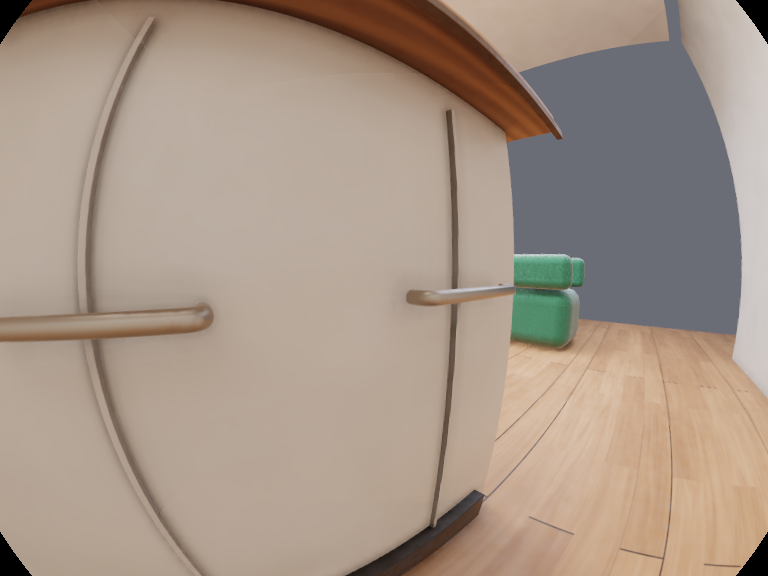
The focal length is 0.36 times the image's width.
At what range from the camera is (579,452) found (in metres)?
0.622

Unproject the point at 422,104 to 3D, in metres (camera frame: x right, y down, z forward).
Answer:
(0.052, -0.250, 0.313)

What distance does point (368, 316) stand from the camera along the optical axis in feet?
0.917

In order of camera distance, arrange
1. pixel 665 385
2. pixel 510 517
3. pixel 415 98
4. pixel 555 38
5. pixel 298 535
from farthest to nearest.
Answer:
pixel 555 38 → pixel 665 385 → pixel 510 517 → pixel 415 98 → pixel 298 535

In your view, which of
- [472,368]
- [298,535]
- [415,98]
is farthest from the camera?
[472,368]

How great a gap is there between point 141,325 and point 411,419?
12.55 inches

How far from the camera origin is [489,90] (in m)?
0.335

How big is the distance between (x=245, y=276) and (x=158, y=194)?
0.100 metres

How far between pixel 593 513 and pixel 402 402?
2.123 ft

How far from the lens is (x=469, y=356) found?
0.404 m

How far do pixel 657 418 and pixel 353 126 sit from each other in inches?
55.62

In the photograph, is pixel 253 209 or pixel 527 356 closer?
pixel 253 209

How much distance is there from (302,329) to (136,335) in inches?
5.61

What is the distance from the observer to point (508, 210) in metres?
0.467

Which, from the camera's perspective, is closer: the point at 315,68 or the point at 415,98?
the point at 315,68

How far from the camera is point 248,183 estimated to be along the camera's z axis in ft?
0.640

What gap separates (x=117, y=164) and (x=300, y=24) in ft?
0.784

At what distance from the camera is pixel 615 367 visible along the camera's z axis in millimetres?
1233

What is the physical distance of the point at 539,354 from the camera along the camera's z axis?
5.470ft

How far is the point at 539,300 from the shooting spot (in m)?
1.772

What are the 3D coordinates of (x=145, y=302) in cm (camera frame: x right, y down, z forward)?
(-17.7, 1.1, 14.9)

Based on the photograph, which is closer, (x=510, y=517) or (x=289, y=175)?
(x=289, y=175)

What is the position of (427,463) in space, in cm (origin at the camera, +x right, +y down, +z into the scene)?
(6.8, 27.4, 36.5)
